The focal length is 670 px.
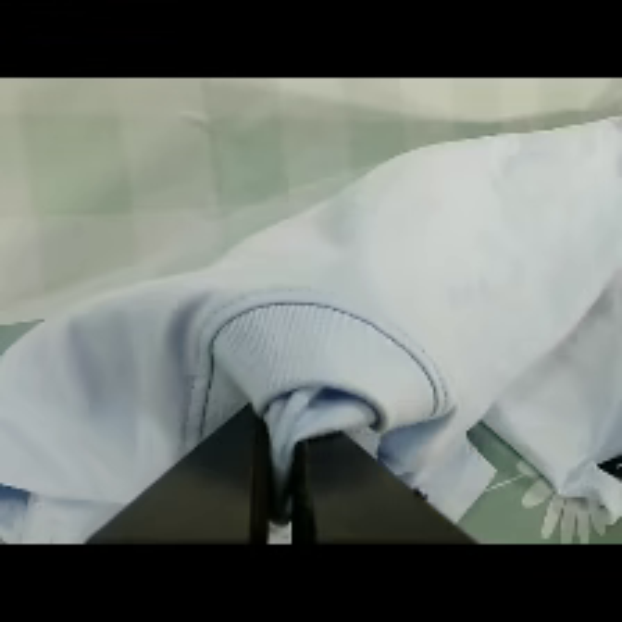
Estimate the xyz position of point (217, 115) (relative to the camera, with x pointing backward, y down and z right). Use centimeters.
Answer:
(-29.7, -9.2, -3.2)

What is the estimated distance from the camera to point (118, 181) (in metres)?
0.272

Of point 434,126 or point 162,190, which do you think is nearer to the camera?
point 162,190

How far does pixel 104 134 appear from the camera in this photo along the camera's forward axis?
0.885 ft

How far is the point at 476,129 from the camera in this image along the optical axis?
1.264ft

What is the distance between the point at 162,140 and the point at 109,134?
2.3cm

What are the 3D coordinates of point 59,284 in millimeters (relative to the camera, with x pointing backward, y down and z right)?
(-259, -14, -89)

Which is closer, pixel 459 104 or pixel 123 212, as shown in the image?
pixel 123 212

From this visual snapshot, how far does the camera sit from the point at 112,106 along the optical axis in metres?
0.272

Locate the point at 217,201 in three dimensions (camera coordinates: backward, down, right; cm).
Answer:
(-29.7, -5.4, -3.2)

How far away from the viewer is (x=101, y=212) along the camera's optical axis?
0.269m

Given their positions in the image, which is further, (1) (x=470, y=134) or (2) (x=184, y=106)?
(1) (x=470, y=134)

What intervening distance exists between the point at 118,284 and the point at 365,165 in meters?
0.144

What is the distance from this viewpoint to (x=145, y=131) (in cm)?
27.9

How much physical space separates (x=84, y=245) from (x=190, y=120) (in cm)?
7.3

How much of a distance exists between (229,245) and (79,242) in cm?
6.6

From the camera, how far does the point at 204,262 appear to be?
0.292m

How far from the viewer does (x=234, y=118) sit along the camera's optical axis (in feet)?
0.990

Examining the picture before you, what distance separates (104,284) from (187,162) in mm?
65

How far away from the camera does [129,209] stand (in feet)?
0.902
